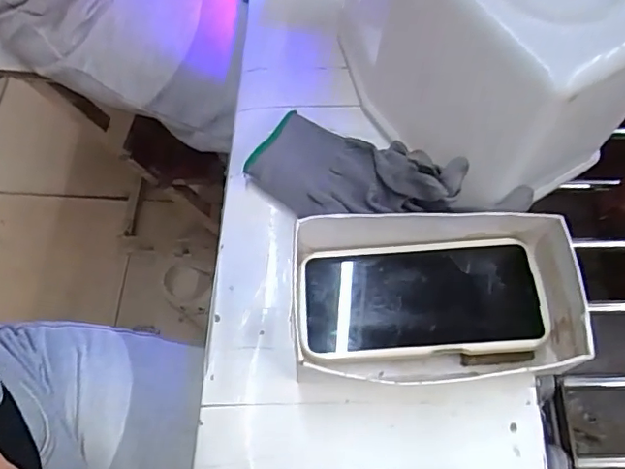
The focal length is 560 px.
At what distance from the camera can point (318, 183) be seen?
0.434 m

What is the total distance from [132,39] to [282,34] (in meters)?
0.193

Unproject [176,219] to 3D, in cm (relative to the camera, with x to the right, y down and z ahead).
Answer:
(-30.8, -3.4, 126.5)

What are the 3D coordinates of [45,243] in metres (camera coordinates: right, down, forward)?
(-0.637, 0.022, 1.327)

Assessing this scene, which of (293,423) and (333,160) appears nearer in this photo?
(293,423)

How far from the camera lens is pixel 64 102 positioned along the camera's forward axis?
0.826 metres

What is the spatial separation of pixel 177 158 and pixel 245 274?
1.989ft

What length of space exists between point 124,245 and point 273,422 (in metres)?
1.016

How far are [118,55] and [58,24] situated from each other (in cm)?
6.7

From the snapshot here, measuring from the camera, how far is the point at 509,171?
377mm

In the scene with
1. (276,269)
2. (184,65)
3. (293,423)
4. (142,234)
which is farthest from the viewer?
(142,234)

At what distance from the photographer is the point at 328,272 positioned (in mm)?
404

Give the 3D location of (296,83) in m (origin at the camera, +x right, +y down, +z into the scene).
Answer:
(-0.014, -0.136, 0.501)

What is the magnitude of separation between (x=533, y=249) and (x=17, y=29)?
0.607m

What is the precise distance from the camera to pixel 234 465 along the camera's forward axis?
35.9 centimetres

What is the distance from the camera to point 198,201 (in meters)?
1.115

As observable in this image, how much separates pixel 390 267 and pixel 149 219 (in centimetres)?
98.7

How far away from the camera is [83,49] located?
0.621 meters

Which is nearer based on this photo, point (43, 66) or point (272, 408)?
point (272, 408)

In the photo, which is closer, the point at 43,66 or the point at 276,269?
the point at 276,269

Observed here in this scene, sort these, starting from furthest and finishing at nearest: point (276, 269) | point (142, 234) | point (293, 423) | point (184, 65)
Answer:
1. point (142, 234)
2. point (184, 65)
3. point (276, 269)
4. point (293, 423)

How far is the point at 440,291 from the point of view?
394 mm

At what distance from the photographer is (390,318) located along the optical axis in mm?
387
